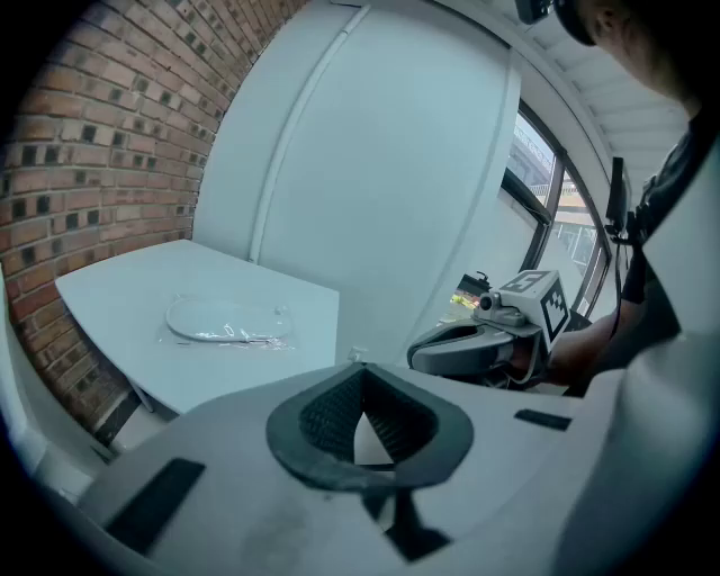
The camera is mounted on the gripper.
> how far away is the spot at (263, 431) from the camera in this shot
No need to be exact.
It's 4cm away.
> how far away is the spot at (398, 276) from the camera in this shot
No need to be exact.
It's 80cm away.
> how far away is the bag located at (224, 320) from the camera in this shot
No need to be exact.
It's 33cm away.
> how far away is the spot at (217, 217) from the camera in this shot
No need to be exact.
It's 64cm away.
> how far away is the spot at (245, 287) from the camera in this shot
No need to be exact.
It's 48cm away.
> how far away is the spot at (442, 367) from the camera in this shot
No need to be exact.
It's 13cm away.
